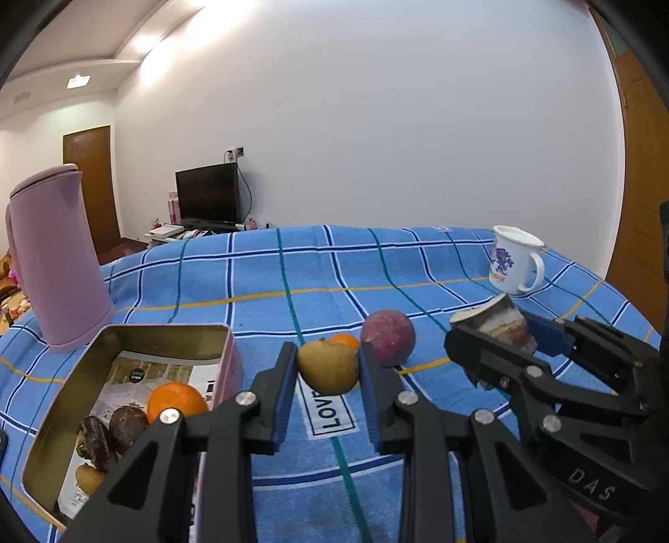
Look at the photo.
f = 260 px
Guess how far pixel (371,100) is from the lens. The estimated depth of pixel (371,100) from the camera is 110.9 cm.
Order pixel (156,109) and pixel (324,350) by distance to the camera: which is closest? Weighing pixel (156,109) against pixel (324,350) for camera distance, the nearer is pixel (324,350).
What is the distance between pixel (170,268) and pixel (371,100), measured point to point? In the real scene, pixel (170,268) and pixel (371,100) are separated by 134.0 cm, point to point.
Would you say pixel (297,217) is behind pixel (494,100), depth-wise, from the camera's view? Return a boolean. True
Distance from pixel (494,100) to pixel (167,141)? Pixel (167,141) and pixel (494,100) are 271.4 cm apart.
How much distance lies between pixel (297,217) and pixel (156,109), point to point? The estimated distance from pixel (156,109) to pixel (297,217) is 221.6 cm.
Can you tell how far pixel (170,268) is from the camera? The camera sees pixel (170,268) at a depth of 33.2 cm.
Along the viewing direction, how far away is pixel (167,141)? Pixel (167,141) appears at a camera distance of 188.3 cm.
